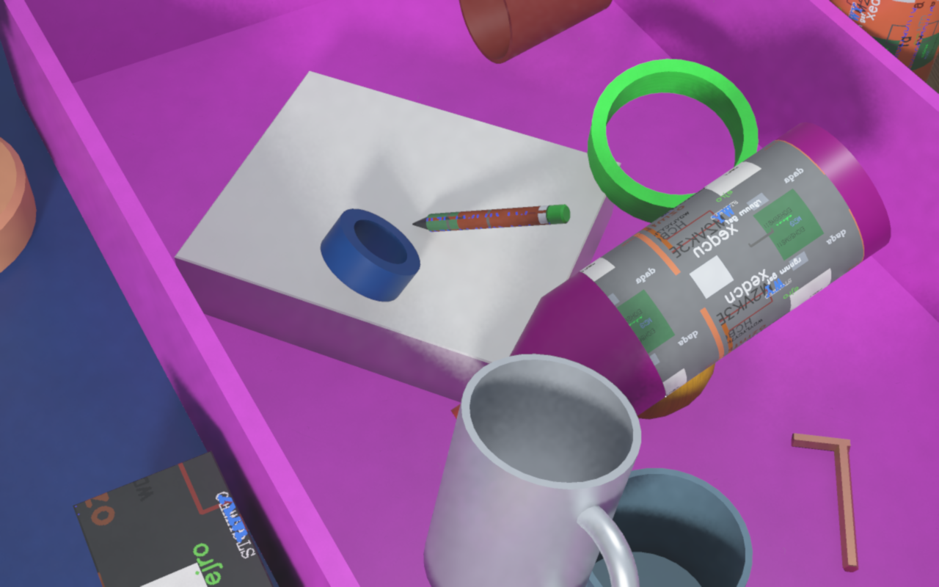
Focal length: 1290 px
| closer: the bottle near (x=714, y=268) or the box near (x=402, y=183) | the bottle |
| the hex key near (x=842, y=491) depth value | 0.647 m |
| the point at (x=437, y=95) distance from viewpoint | 0.833 m |
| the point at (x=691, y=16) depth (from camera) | 0.826 m |
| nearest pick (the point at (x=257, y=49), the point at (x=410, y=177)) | the point at (x=410, y=177) |
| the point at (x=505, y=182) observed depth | 0.724 m |
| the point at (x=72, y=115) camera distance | 0.642 m |
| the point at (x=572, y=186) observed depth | 0.724 m |
